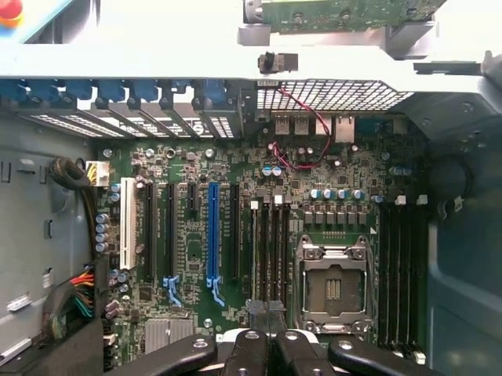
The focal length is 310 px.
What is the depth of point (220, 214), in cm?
30.1
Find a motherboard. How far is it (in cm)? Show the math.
Pixel: (212, 229)
Opposite edges: (98, 251), (381, 227)
Size in the image = √((381 − 98)² + (251 − 227)²) = 284 px
Actual size ≈ 27.4 cm
Distance = focal length × actual size / size in the image = 310 × 27.4 / 284 = 29.9 cm
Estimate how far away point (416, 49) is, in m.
0.315
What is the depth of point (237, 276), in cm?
29.3
